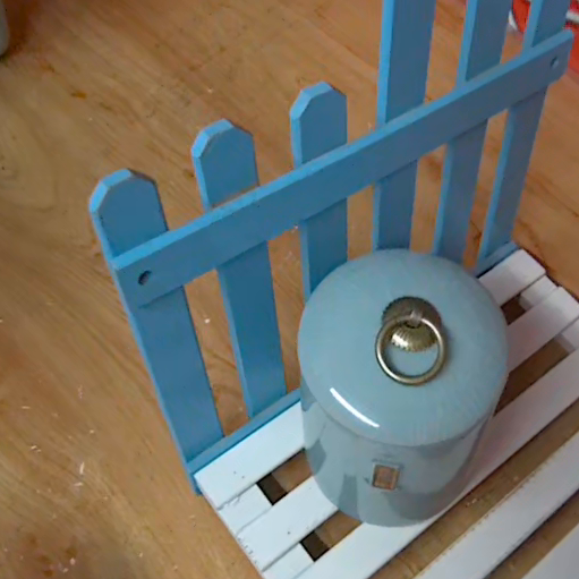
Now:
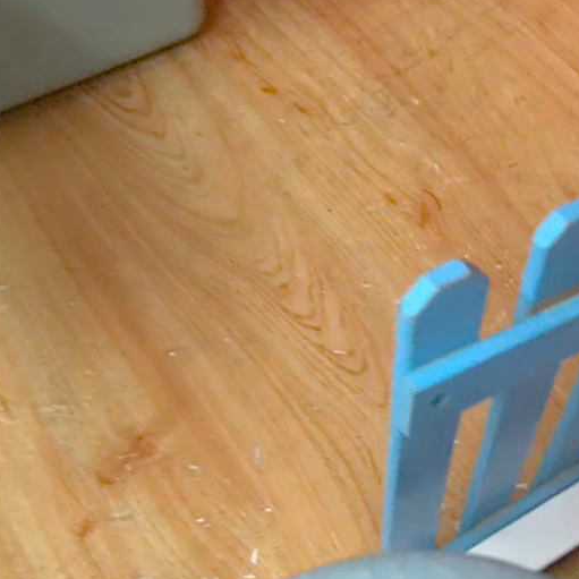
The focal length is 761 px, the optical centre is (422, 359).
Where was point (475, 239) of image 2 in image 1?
hidden
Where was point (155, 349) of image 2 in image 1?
out of view
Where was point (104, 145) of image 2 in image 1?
out of view
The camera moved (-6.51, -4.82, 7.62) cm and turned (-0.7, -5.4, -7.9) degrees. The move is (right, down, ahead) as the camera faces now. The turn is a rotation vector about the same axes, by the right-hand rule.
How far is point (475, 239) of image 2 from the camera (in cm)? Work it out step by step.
Same point in image 1: hidden, so can't triangulate
Estimated depth ≈ 38.6 cm
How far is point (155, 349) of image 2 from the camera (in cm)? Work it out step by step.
Same point in image 1: out of view, so can't triangulate
Estimated depth ≈ 33.7 cm
